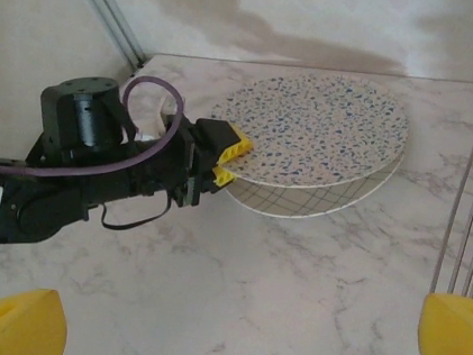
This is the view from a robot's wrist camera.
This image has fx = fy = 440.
> Is the grid-lined plate near (265, 199) left or right of the robot hand?
right
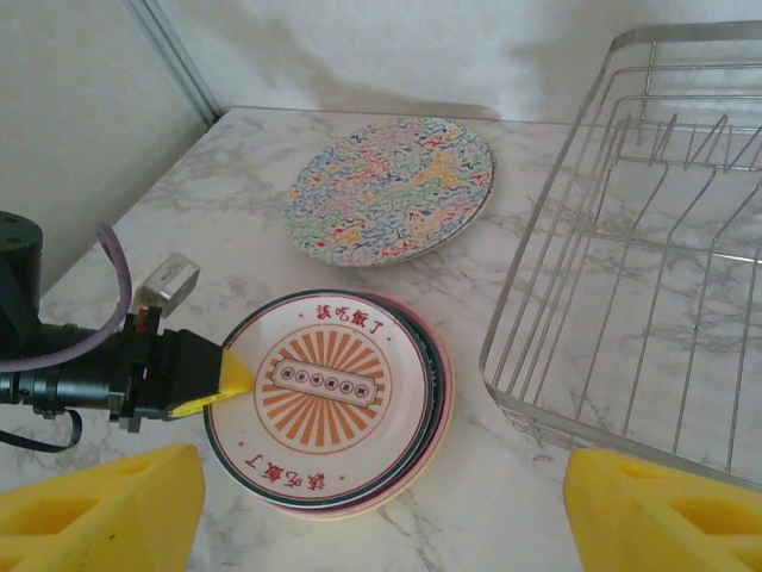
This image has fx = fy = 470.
> Is the dish rack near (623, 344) left or right of the robot hand?
right
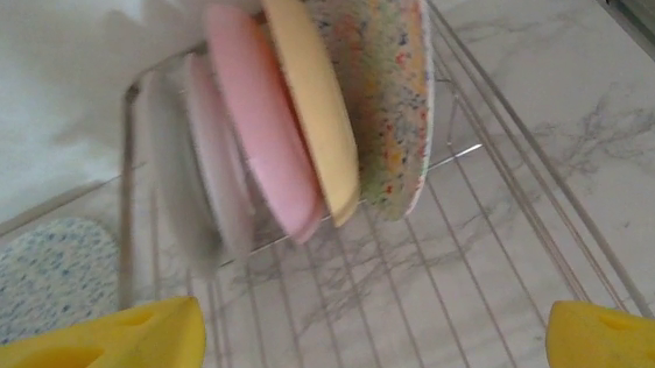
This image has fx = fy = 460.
> Is the plate near (218, 158) left or right of the robot hand?
left
